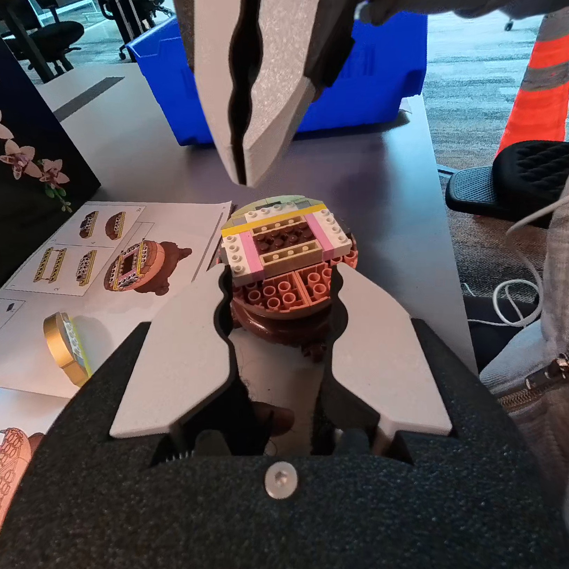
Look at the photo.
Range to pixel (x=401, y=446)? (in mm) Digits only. 60
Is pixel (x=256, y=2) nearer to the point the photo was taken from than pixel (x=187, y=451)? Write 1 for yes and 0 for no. 0
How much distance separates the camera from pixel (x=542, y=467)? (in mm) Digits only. 137
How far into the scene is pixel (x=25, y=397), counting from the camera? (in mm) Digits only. 175
